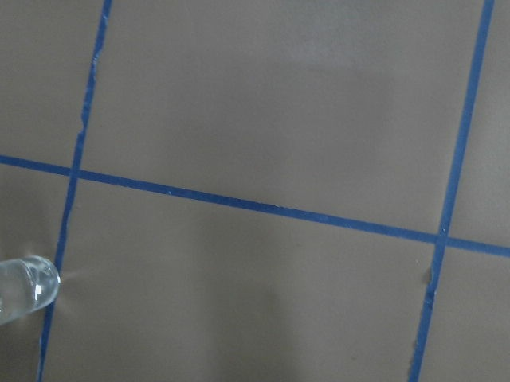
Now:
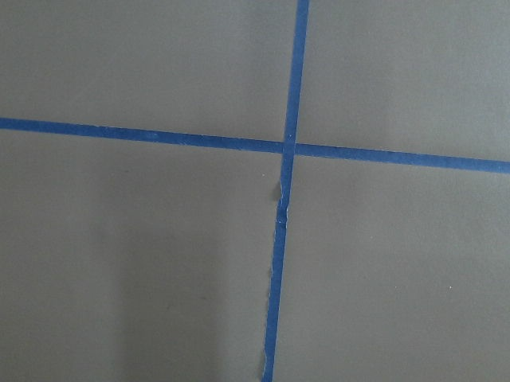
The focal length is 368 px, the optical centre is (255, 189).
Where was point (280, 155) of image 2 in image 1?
[433, 246]
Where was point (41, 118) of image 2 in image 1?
[231, 195]
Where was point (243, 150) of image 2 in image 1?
[401, 238]
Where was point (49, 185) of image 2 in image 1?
[233, 250]
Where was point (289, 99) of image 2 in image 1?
[446, 199]
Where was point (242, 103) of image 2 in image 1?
[404, 199]
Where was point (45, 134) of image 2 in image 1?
[233, 208]
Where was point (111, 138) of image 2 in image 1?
[289, 217]
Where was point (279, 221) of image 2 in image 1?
[427, 302]
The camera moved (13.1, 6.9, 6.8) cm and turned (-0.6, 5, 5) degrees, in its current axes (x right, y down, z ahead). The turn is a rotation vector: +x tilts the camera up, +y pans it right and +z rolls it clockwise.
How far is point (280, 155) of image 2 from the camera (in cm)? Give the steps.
Match in image 1: (433, 246)
Lens distortion: small
With the camera's turn undone = (433, 246) rotated by (0.6, -5, -5) degrees = (399, 226)
Shift in x = 399 - 280 = 119 px
Pixels from centre = 399 - 255 = 144 px
Depth = (focal length · move right - pixels from centre · move ahead) / shift = (368 · 13.1 - 144 · 6.8) / 119 = (4820.8 - 979.2) / 119 = 3841.6 / 119 = 32.3 cm
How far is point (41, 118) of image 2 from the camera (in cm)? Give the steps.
Match in image 1: (231, 195)
Lens distortion: small
With the camera's turn undone = (231, 195) rotated by (0.6, -5, -5) degrees = (199, 195)
Shift in x = 199 - 41 = 158 px
Pixels from centre = 199 - 255 = -56 px
Depth = (focal length · move right - pixels from centre · move ahead) / shift = (368 · 13.1 - (-56) · 6.8) / 158 = (4820.8 - (-380.8)) / 158 = 5201.6 / 158 = 32.9 cm
